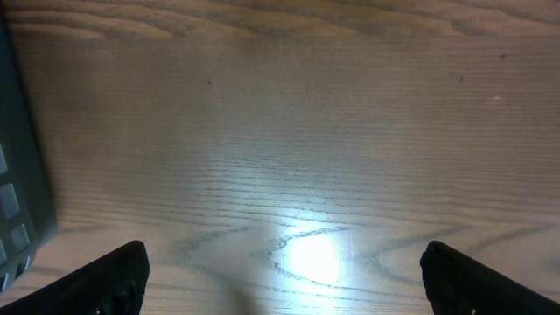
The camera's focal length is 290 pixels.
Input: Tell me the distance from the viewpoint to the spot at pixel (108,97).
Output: 0.262 m
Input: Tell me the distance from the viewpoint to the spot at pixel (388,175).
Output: 0.276 m
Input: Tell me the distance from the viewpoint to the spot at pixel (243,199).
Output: 0.285 m
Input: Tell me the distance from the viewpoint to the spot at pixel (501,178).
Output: 0.275 m
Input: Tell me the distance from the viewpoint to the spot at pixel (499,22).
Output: 0.240 m
